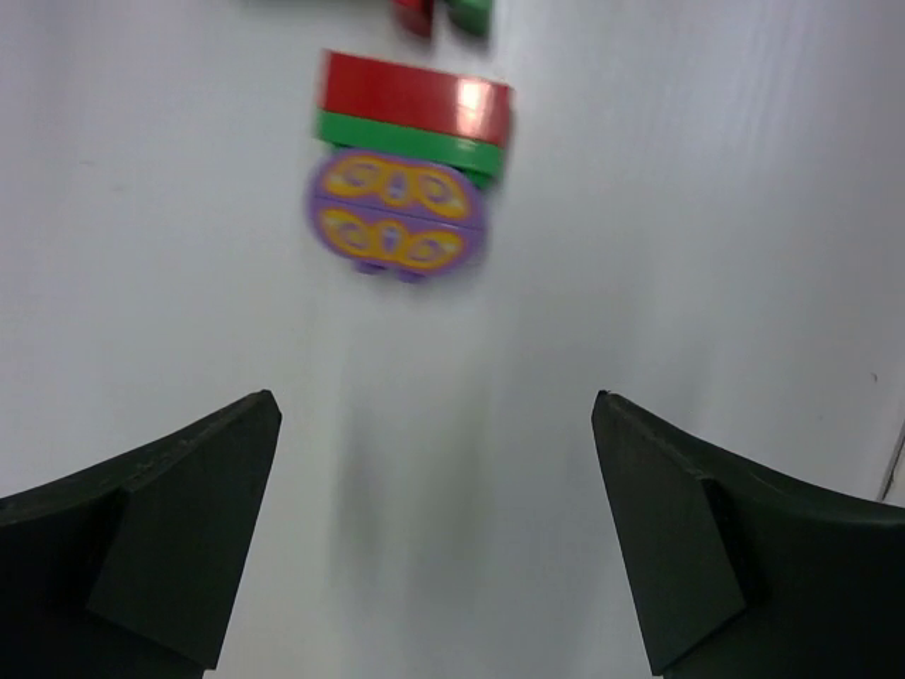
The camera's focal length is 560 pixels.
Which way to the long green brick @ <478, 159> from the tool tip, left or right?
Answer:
right
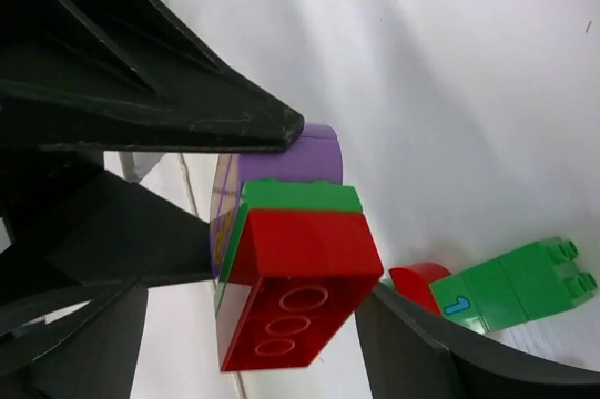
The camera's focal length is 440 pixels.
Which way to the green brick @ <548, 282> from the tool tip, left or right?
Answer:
right
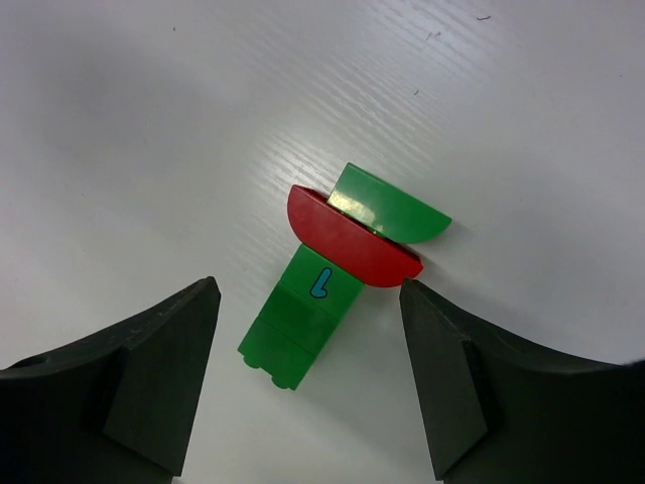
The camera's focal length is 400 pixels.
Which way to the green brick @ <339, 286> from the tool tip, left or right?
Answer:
right
